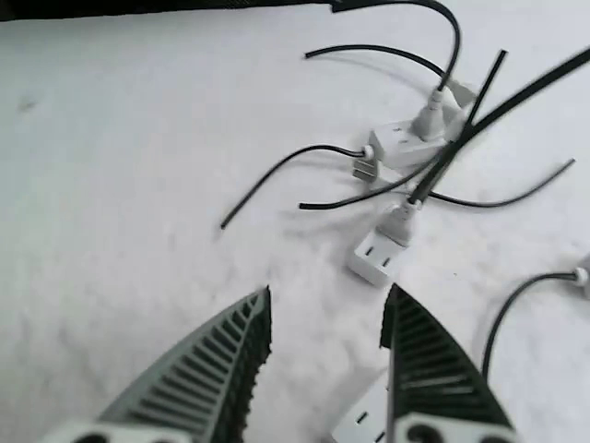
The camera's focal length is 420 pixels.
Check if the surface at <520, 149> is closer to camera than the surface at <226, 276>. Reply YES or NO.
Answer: NO.
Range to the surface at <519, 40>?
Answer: Roughly 37.9 centimetres from the viewpoint.
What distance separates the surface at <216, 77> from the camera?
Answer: Roughly 35.5 centimetres from the viewpoint.
